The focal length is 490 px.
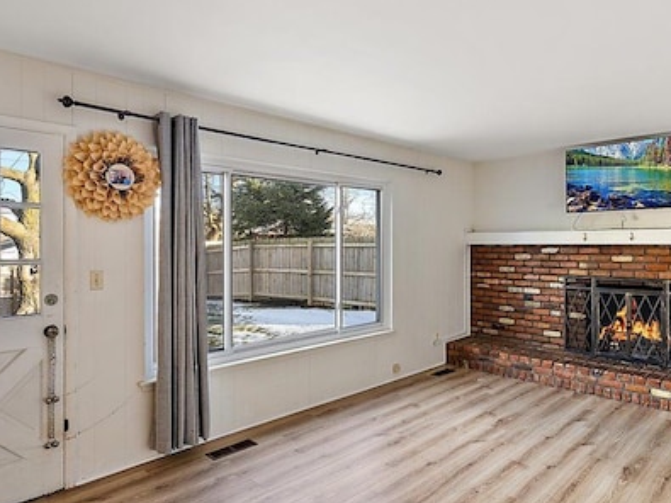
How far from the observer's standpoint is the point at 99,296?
3.02 metres

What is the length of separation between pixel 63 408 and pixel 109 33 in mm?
2001

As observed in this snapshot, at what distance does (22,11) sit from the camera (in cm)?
224

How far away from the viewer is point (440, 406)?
3.99 metres

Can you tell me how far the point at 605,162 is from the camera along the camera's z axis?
14.2ft

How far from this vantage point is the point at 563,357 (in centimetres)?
454

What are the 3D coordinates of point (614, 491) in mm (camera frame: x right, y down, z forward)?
(1515, 1302, 2548)

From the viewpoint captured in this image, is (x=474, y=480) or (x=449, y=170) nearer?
(x=474, y=480)

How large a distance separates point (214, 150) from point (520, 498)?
286 centimetres

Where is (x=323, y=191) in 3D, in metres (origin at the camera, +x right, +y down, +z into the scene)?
(-0.09, -0.54, 4.37)

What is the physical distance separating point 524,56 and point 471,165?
3.21m

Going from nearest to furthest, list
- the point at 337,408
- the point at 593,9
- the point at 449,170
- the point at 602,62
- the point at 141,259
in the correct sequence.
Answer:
the point at 593,9 < the point at 602,62 < the point at 141,259 < the point at 337,408 < the point at 449,170

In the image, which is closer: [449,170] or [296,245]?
[296,245]

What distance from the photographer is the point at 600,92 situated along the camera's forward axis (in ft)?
10.0

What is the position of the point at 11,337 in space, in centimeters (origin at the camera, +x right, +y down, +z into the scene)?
(-168, 45, 274)

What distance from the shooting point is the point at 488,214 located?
558 centimetres

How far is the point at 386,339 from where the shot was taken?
4.75m

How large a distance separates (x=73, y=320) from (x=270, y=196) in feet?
5.35

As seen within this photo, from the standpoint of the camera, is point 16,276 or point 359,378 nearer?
point 16,276

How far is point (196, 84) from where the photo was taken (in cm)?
311

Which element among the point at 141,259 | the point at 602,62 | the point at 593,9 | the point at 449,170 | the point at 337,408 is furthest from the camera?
the point at 449,170

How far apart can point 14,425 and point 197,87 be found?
2141mm

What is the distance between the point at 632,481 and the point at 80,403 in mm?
3150
